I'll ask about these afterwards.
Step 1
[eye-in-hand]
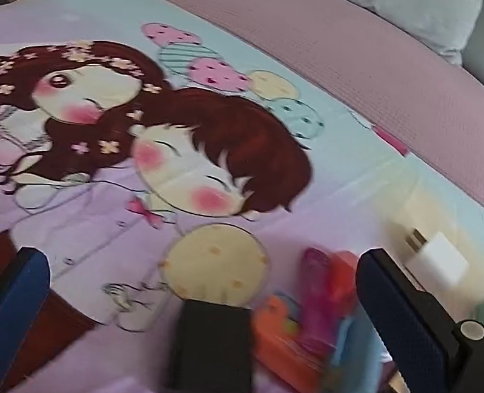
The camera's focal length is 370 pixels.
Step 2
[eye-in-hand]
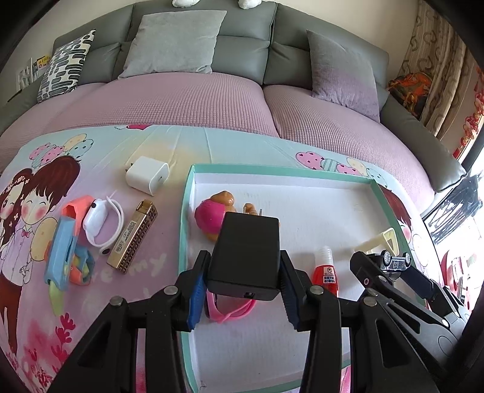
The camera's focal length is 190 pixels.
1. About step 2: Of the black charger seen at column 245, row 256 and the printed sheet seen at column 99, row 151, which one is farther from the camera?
The printed sheet is further away.
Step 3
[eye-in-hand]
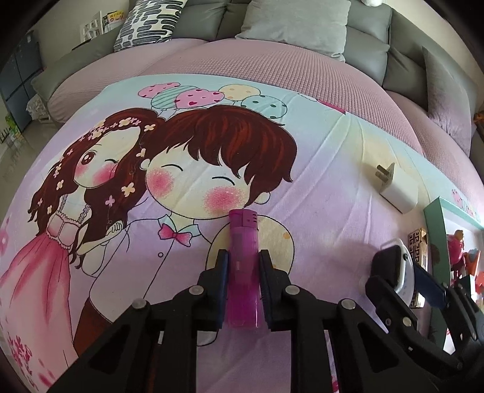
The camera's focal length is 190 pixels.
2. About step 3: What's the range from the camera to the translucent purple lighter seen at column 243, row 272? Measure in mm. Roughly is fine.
Close to 110 mm.
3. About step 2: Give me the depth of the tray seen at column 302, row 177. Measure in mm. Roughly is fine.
The camera is 239 mm from the tray seen at column 302, row 177.
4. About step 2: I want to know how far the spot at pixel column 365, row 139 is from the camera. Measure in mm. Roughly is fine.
I'd say 447 mm.
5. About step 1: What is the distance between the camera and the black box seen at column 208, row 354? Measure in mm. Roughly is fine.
About 168 mm.
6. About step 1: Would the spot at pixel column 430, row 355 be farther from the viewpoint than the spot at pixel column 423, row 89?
no
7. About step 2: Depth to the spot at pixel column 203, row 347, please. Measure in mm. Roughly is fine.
Somewhere near 122 mm.
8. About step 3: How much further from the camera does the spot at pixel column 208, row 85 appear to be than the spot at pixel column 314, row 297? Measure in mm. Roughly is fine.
The spot at pixel column 208, row 85 is farther by 158 mm.
